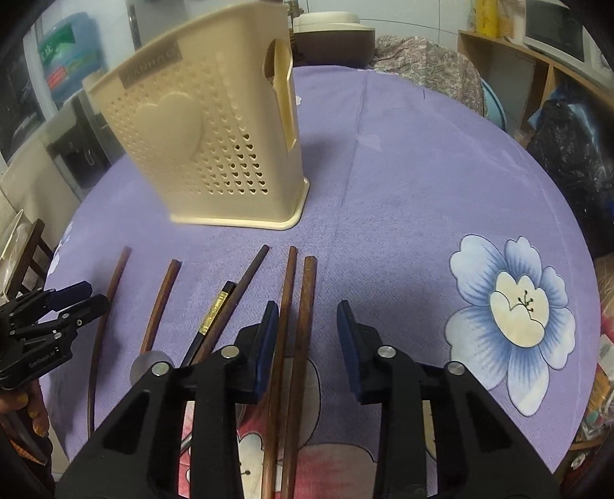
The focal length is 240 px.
**Guess how far point column 168, row 345 is from the lens.**
5.3 in.

**Guess how far point column 169, row 242 is from the lens.**
7.5 in.

**Guess how far point column 482, row 257 is from the lens.**
5.6 in.

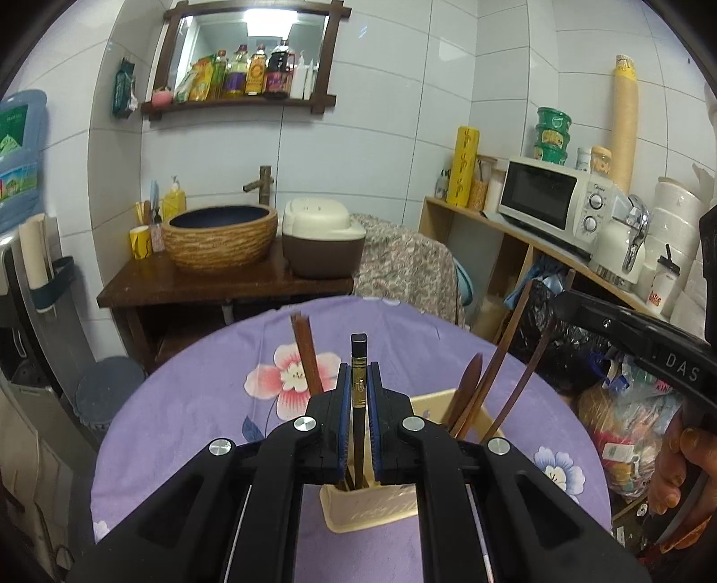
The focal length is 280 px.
**Guess how far point column 445, row 374 is from the lens.**
17.9 in.

**Guess how far point column 480, row 216 is from the lens.**
36.3 in.

**Guess how far point column 317, row 273 is from the lens.**
28.7 in.

